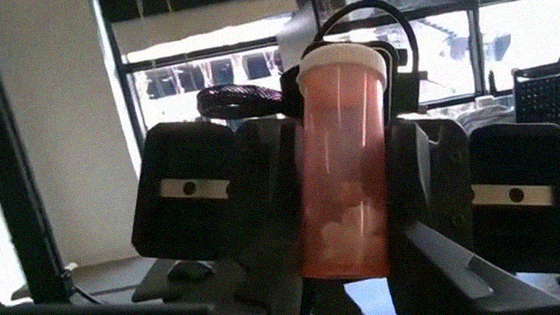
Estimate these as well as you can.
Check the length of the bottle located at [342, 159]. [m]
0.061m
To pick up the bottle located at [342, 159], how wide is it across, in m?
0.022m
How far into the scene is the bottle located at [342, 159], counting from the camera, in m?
0.100m
